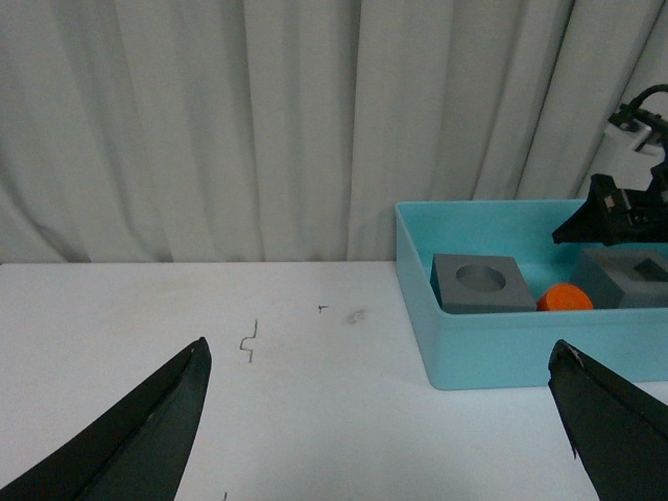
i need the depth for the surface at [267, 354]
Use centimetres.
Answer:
45.8
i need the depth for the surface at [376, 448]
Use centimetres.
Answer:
36.2
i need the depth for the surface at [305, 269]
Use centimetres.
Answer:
60.0
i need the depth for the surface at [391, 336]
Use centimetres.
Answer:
48.1
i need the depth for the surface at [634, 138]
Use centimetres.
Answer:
35.1
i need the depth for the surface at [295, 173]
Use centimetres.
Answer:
53.2
